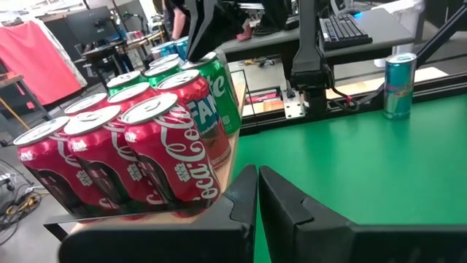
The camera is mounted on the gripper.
camera range to the red cola can at 47,159: 232 millimetres
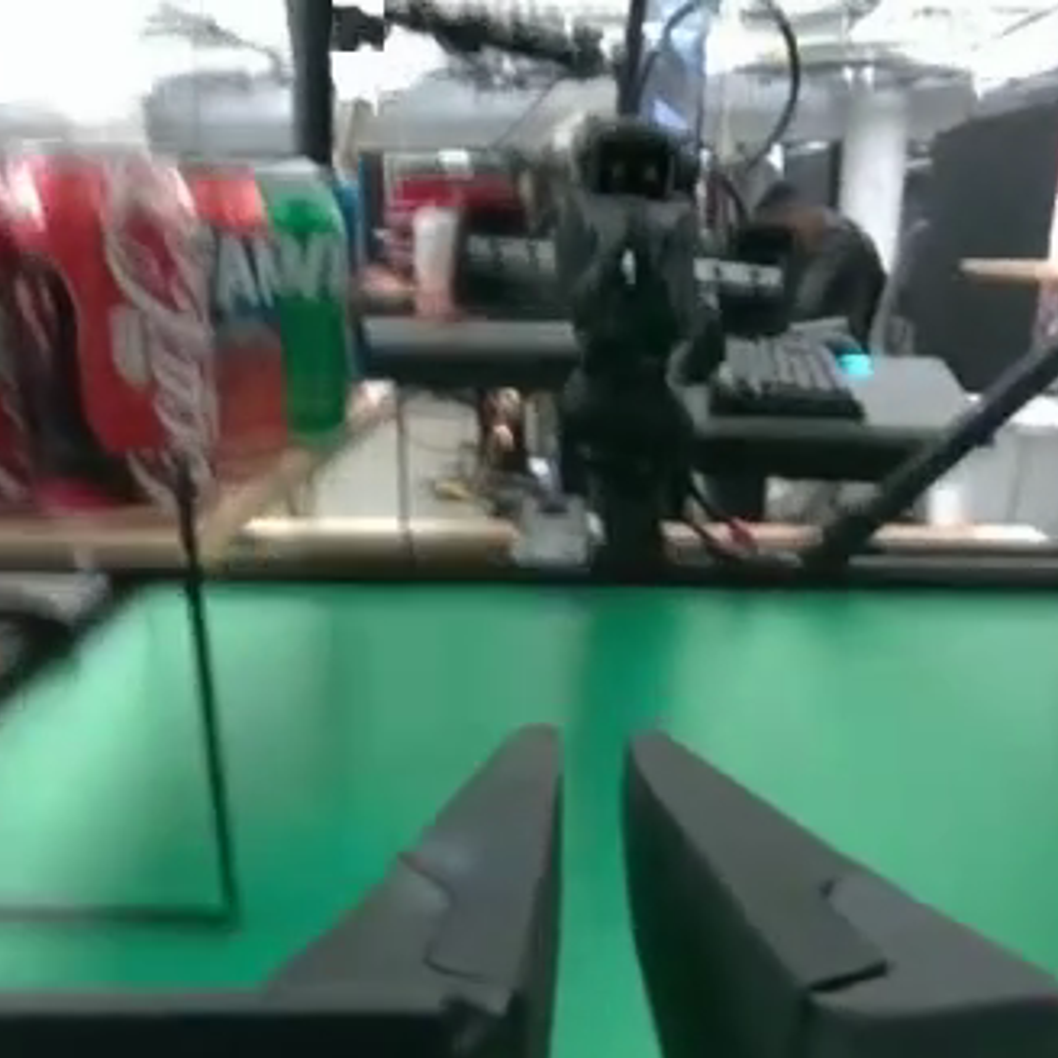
camera range to the red Coca-Cola can at 111,285: 328 millimetres
